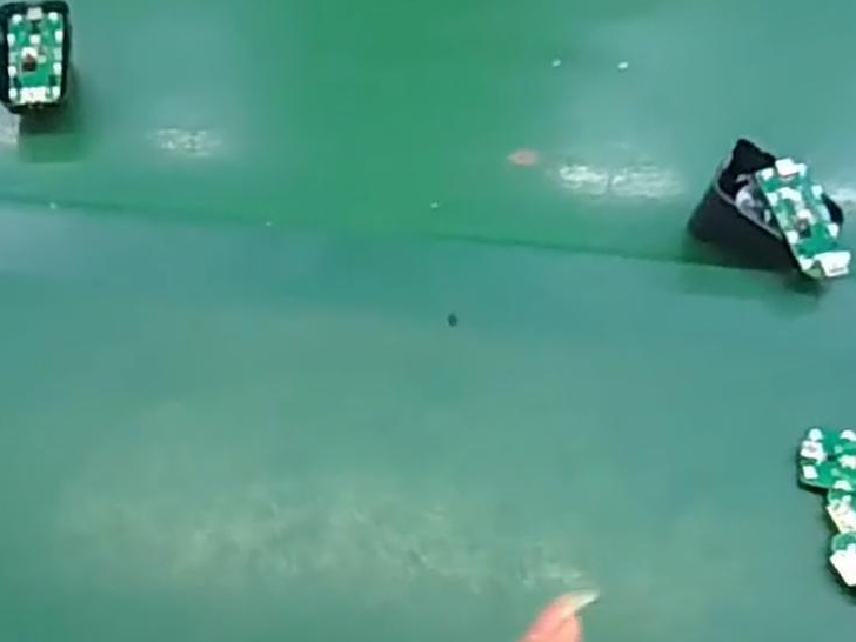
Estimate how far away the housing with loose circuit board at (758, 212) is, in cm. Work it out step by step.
Endpoints: (707, 187), (849, 271)
Real span ≈ 8.3 cm
Apparent span = √((849 - 707)² + (271 - 187)²) = 165 px
Focal length ≈ 940 px
Distance from the camera = focal length · real span / apparent span = 940 · 8.3 / 165 = 47.3 cm
